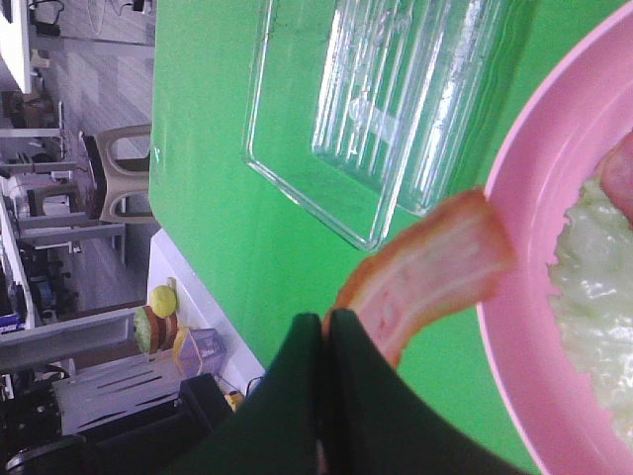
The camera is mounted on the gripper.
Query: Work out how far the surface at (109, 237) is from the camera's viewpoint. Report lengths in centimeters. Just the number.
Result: 282.3
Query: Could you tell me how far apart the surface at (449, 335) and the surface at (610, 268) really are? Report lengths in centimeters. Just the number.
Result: 11.2
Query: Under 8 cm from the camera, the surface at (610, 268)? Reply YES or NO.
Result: NO
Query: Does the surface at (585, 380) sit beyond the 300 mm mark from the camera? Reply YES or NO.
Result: NO
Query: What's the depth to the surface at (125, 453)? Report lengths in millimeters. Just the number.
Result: 424
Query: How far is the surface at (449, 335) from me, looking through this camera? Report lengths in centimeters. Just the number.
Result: 26.4
